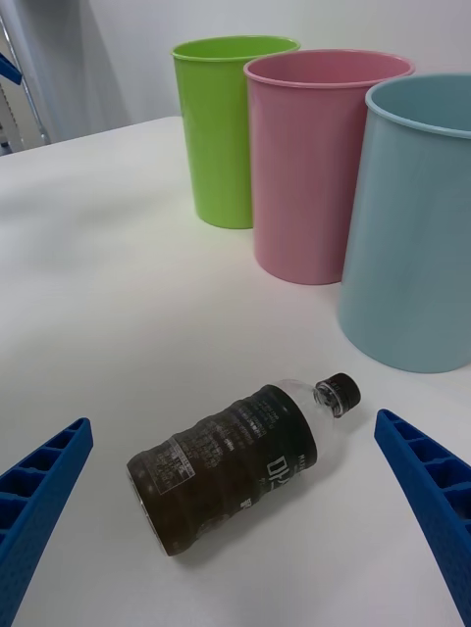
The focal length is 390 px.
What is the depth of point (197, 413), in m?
0.360
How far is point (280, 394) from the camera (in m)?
0.289
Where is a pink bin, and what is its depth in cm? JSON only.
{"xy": [314, 167], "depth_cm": 38.9}
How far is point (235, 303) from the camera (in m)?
0.472
